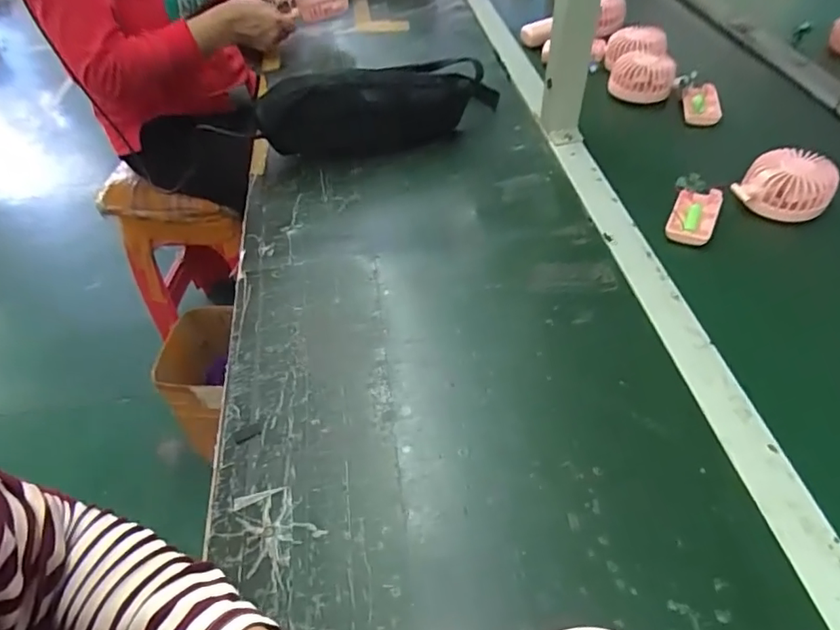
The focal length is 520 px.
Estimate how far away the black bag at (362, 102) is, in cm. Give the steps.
Opposite edges: (255, 121), (499, 97)
Real size ≈ 33.4 cm
Apparent size = √((499 − 255)² + (121 − 97)²) = 245 px
Depth = focal length × real size / apparent size = 520 × 33.4 / 245 = 70.9 cm
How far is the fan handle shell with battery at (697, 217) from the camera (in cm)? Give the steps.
Opposite edges: (667, 220), (717, 219)
Real size ≈ 5.8 cm
Apparent size = √((717 − 667)² + (220 − 219)²) = 50 px
Depth = focal length × real size / apparent size = 520 × 5.8 / 50 = 60.3 cm
